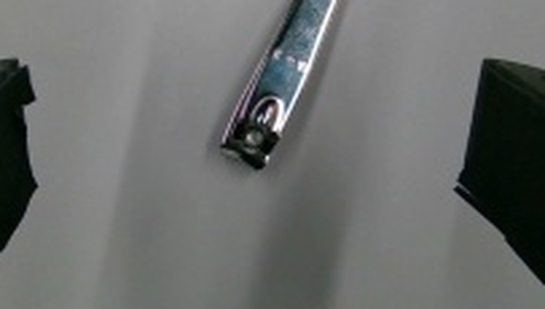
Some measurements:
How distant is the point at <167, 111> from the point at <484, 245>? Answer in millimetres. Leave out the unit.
84
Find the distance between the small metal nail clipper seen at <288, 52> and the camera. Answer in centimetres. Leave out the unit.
13.3
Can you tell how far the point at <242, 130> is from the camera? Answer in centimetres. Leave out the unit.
13.0
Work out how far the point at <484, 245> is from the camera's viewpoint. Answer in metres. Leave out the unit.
0.151
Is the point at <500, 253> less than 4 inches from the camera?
No
